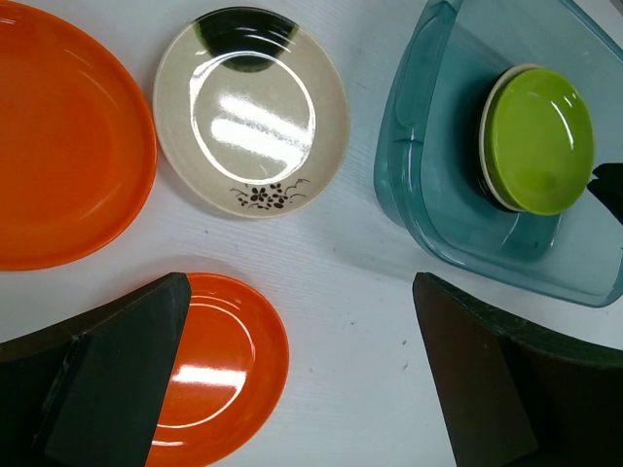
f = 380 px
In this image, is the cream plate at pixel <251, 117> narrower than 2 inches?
Nope
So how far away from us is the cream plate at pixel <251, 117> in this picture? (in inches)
Approximately 11 inches
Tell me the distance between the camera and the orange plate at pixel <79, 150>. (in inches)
Approximately 9 inches
